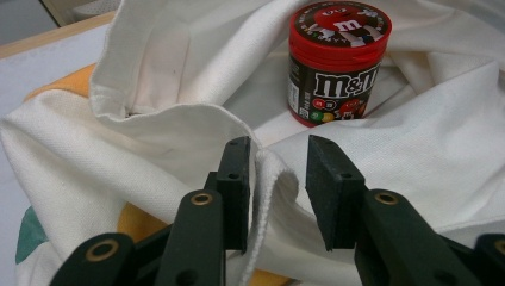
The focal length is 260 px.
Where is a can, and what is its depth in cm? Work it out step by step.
Position in the image: (336, 58)
Opposite edges: (291, 64), (379, 64)
Size in pixels = 379 - 291 = 88 px
Physical size ≈ 5.5 cm
Depth = focal length * physical size / size in pixels = 260 * 5.5 / 88 = 16.2 cm
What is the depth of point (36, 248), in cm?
14.4
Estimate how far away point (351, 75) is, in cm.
16.1
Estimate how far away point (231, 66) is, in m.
0.179
